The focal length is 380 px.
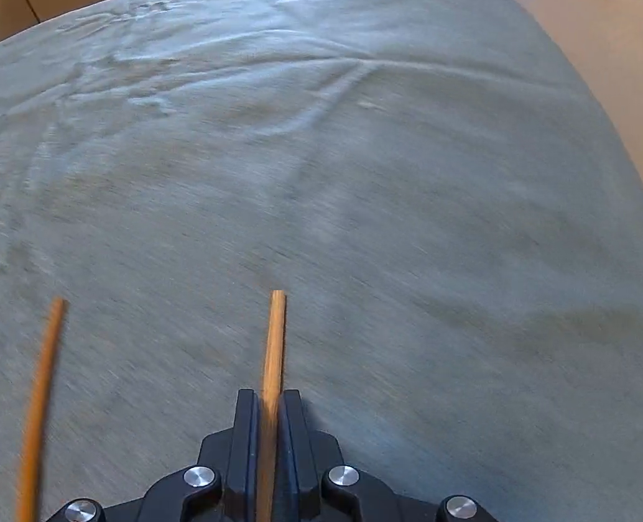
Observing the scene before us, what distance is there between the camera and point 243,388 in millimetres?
115

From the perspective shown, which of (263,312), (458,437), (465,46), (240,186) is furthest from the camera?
(465,46)

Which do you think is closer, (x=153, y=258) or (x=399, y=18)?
(x=153, y=258)

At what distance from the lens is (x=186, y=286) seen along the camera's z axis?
0.475 feet

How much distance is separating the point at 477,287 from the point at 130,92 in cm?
23.1

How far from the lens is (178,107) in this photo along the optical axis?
199mm

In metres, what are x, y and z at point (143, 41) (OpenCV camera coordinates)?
(-0.134, -0.184, 0.249)

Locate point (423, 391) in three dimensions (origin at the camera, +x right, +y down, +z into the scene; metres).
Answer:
(0.037, 0.045, 0.127)

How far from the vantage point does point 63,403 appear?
0.389ft

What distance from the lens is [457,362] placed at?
0.132 m

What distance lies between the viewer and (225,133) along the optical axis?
0.186 meters

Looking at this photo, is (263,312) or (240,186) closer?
(263,312)

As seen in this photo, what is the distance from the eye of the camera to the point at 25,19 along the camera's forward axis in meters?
0.921

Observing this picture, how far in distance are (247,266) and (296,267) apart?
0.064 feet

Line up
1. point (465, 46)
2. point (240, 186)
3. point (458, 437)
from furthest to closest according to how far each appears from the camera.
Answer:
point (465, 46)
point (240, 186)
point (458, 437)

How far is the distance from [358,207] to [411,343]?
0.062m

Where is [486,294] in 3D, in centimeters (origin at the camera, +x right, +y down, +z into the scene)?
(6.8, 1.2, 14.5)

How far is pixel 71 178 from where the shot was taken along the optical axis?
0.576ft

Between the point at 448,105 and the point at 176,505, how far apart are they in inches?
8.75

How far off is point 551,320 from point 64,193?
245 millimetres

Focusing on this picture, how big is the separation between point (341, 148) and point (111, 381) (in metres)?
0.146

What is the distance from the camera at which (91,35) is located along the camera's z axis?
27.1 cm
